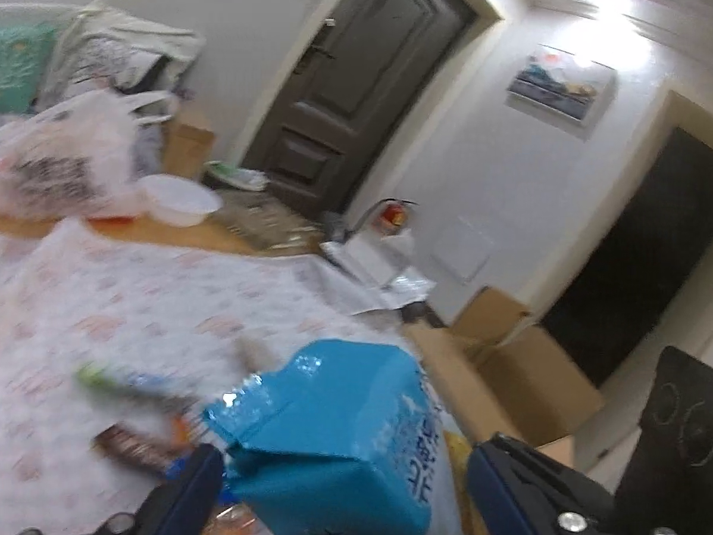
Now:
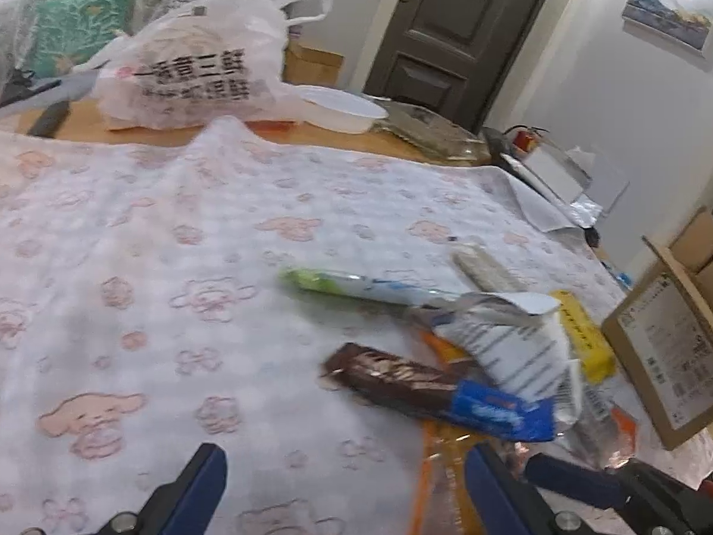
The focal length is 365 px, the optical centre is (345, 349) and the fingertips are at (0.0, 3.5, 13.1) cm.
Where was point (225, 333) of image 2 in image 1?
[38, 410]
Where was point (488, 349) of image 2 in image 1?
[205, 433]
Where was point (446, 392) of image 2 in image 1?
[161, 466]
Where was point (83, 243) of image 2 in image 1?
out of view
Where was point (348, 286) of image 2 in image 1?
[117, 382]
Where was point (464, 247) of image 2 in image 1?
[247, 339]
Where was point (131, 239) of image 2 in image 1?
out of view
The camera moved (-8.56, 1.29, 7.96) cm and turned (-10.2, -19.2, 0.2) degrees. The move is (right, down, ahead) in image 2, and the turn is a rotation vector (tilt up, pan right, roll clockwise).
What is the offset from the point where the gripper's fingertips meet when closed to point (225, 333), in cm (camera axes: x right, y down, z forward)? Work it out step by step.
In image 1: (38, 410)
Lens distortion: too large to triangulate
Depth ≈ 18.1 cm
Right of the camera ≈ -6.2 cm
Down from the camera ≈ -0.8 cm
Offset = (right, down, depth) − fingertips = (-6.2, -0.8, 18.1) − (0.0, 3.5, 13.1) = (-6.2, -4.3, 5.0) cm
Would the fingertips close on that exact spot? no
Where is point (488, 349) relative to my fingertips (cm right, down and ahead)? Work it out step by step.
In image 1: (205, 433)
Lens distortion: too large to triangulate
Depth ≈ 17.6 cm
Right of the camera ≈ 7.2 cm
Down from the camera ≈ 0.0 cm
Offset = (right, down, depth) − fingertips = (7.2, 0.0, 17.6) − (0.0, 3.5, 13.1) = (7.2, -3.5, 4.5) cm
Would the fingertips close on that exact spot? no
